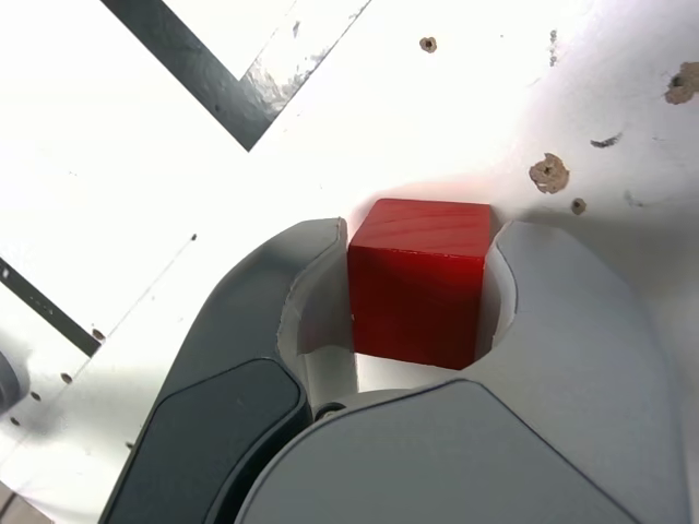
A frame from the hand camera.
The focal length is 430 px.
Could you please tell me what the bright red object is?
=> A red cube-shaped block
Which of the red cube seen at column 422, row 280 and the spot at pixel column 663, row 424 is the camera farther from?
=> The red cube seen at column 422, row 280.
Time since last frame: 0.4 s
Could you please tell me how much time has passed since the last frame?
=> It has been 0.4 seconds since the last frame.
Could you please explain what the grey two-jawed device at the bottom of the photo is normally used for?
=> It is normally used for grasping and holding objects.
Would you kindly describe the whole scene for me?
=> A grey gripper has its two jaws on either side of a red block. Beneath them is a white surface with chipped spots, small dark marks and some dark grey strips.
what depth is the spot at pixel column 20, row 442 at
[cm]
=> 35.9 cm.
